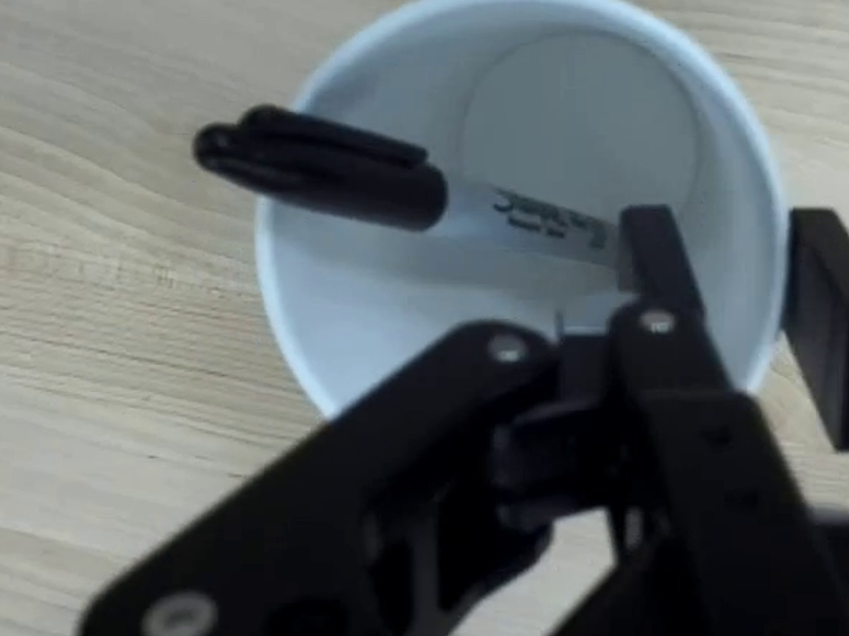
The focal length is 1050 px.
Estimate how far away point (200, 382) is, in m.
0.287
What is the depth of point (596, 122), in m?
0.270
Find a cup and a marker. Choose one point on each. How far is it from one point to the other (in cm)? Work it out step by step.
Cup: at (562, 99), depth ≈ 26.8 cm
Marker: at (339, 171), depth ≈ 16.6 cm
Offset in the image plane ≈ 4.1 cm
Depth offset = 26.8 - 16.6 = 10.2 cm
Distance = √(offset in the image plane² + depth offset²) = √(4.1² + 10.2²) = 11.0 cm
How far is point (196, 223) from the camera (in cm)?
27.8
